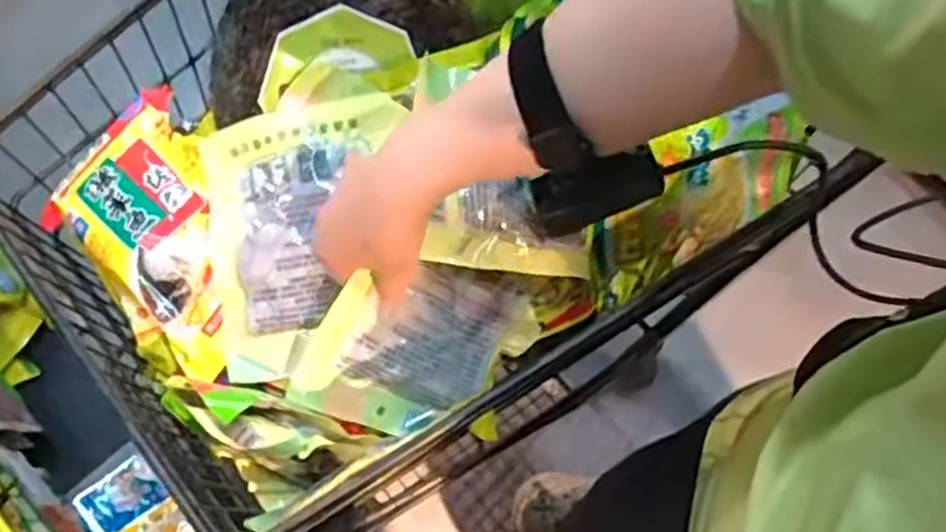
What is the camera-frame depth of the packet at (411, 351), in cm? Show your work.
Edge pixels: (310, 333), (532, 333)
True size parallel to the image plane ≈ 16.3 cm
Apparent size = 532 - 310 = 222 px
Focal length ≈ 770 px
Depth = focal length × true size / apparent size = 770 × 16.3 / 222 = 56.5 cm
